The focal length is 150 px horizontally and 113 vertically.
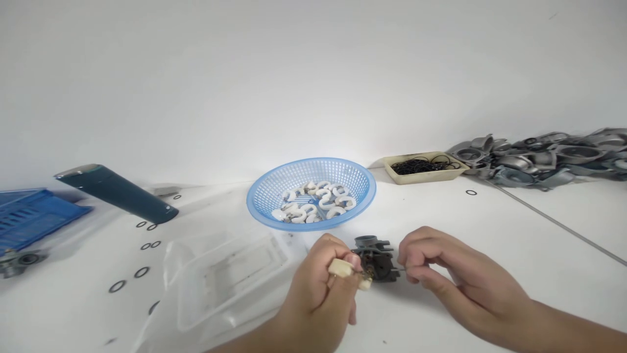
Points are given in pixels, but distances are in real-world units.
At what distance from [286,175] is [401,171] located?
33.6cm

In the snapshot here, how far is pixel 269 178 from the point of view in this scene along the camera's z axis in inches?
16.30

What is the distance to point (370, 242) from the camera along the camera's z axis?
24.0cm

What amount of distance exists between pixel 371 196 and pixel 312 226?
128 millimetres

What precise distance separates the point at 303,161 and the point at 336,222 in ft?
0.86

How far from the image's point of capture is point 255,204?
1.072 ft

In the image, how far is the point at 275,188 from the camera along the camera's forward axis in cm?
42.9

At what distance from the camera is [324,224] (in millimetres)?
255

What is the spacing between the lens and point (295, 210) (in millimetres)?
368

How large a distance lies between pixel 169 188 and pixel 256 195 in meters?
0.44

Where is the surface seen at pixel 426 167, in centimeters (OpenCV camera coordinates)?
(30.1, -3.0, 42.4)

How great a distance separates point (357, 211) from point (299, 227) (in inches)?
4.03

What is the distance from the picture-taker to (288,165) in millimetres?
446

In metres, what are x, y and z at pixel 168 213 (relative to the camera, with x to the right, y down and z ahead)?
(-0.427, 0.145, 0.443)

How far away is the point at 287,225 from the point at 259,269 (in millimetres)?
132

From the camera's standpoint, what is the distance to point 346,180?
0.43 meters

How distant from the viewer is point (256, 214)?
28.7 centimetres

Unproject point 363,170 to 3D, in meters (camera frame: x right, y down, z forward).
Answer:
(0.108, -0.017, 0.356)
